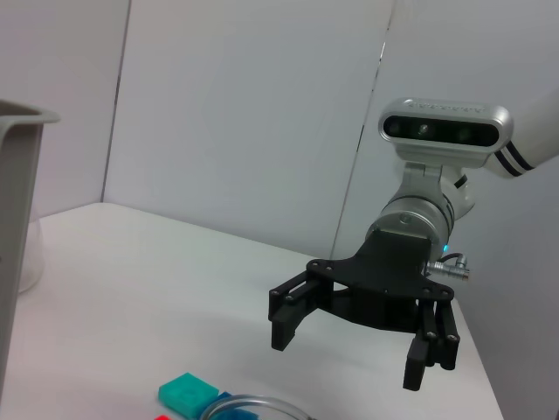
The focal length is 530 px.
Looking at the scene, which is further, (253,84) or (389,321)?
(253,84)

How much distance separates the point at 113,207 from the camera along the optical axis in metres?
0.86

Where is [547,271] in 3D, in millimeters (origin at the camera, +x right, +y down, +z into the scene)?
(412, 87, 810)

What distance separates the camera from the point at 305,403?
0.42 m

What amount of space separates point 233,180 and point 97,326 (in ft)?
1.37

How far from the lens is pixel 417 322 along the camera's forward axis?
31.3 centimetres

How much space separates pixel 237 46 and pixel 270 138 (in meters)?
0.15

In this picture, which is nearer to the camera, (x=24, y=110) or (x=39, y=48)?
(x=24, y=110)

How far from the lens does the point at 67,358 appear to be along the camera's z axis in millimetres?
416

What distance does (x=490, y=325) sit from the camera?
0.84 m

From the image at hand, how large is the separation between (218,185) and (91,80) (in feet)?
0.79

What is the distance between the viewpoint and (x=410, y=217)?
0.40 metres

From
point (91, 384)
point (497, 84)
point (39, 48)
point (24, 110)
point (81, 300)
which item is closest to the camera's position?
point (24, 110)

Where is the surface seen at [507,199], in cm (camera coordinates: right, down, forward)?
(34.7, -2.2, 79.6)

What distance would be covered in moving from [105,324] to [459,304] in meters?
0.57

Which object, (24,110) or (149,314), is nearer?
(24,110)

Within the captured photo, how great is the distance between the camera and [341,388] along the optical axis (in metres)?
0.46

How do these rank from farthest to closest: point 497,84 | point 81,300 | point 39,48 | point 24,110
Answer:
point 497,84, point 39,48, point 81,300, point 24,110

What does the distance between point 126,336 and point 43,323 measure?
0.232 feet

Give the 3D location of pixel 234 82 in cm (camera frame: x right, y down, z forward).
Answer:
(-6.1, -20.2, 82.1)

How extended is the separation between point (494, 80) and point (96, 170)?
0.61 m

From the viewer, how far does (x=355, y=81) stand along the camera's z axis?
805mm

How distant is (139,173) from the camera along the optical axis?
2.835ft
